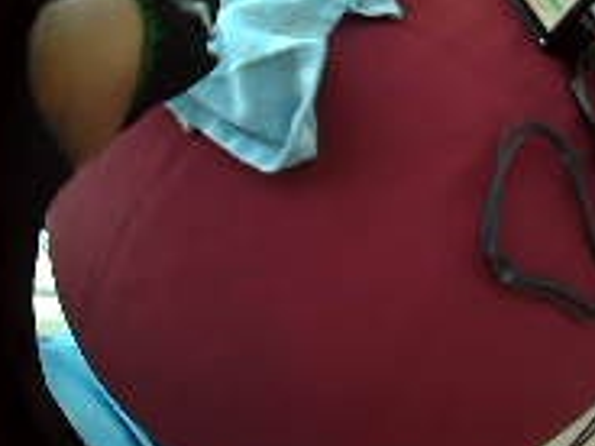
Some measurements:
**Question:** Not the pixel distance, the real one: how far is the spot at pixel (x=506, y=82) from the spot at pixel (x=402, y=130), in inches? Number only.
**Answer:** 4.4

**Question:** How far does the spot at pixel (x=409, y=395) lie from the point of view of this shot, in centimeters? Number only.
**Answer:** 12.2

